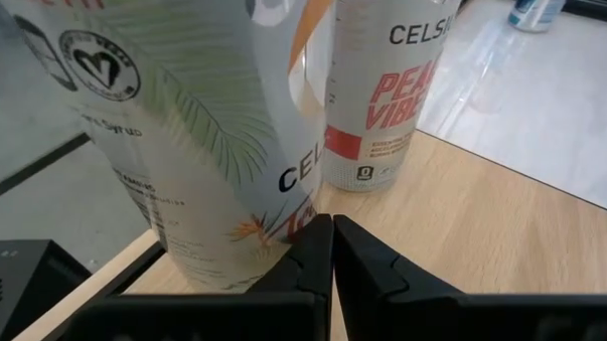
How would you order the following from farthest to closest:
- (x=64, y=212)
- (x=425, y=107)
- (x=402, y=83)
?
1. (x=64, y=212)
2. (x=425, y=107)
3. (x=402, y=83)

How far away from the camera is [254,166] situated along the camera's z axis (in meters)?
0.069

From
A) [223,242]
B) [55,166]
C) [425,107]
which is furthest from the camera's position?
[55,166]

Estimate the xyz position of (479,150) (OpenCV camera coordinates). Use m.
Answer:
(0.159, -0.018, 0.295)

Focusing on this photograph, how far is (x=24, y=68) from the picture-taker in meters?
1.851

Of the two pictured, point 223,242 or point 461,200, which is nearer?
point 223,242

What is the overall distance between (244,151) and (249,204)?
0.055 feet

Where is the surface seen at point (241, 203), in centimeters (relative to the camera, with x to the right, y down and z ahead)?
(-1.4, 0.8, 7.5)

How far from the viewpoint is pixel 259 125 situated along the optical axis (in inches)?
2.48

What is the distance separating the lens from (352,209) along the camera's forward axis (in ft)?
0.614

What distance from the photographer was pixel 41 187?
50.10 inches

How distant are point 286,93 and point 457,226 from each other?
6.14 inches

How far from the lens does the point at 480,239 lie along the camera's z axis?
0.580ft

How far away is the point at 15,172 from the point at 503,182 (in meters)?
1.731

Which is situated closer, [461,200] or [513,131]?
[461,200]

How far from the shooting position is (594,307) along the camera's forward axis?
0.035 metres

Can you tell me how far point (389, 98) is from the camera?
136mm

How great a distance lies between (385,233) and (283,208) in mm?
108

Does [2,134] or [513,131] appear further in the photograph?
[2,134]

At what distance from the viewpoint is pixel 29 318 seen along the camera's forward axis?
1.507ft

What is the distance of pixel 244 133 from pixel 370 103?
0.291 feet

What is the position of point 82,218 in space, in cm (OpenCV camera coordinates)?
(-81.5, 17.8, 117.9)
